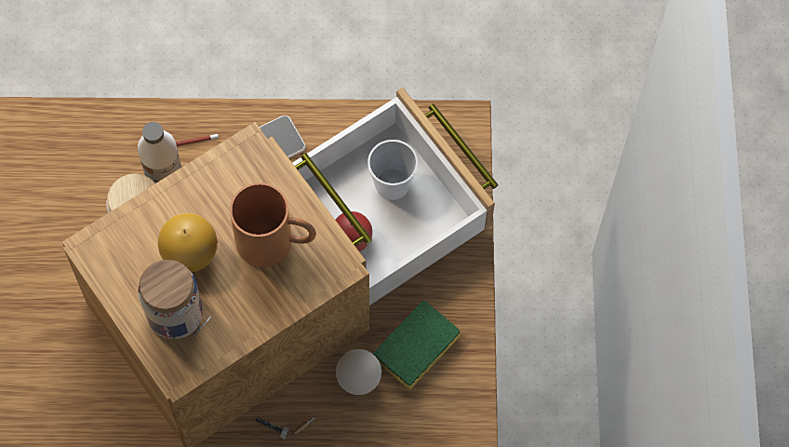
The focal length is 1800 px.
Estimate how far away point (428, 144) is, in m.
2.708
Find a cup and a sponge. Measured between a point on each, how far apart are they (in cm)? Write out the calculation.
Cup: pixel (393, 168), depth ≈ 276.0 cm
Sponge: pixel (417, 345), depth ≈ 265.3 cm
Difference in the image plane ≈ 26.7 cm
Depth difference = 276.0 - 265.3 = 10.7 cm
Distance = √(difference in the image plane² + depth difference²) = √(26.7² + 10.7²) = 28.8 cm
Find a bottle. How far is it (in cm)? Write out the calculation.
Pixel: (157, 152)
Edge pixels: (140, 156), (176, 145)
Span in the image = √((176 - 140)² + (156 - 145)²) = 38 px
Physical span ≈ 5.4 cm
Distance = focal length × physical span / span in the image = 1800 × 5.4 / 38 = 255.8 cm
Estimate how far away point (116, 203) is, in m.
2.657
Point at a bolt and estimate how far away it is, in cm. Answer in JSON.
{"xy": [279, 429], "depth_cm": 261.3}
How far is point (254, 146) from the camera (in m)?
2.546
